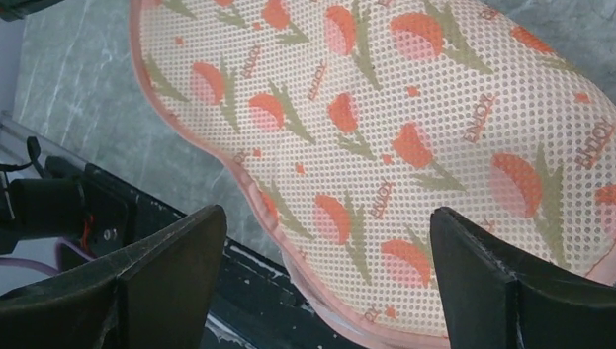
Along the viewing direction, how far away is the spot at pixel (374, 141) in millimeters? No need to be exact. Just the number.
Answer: 217
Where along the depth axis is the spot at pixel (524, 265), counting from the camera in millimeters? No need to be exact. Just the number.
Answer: 85
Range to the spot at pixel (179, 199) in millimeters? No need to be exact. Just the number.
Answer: 394
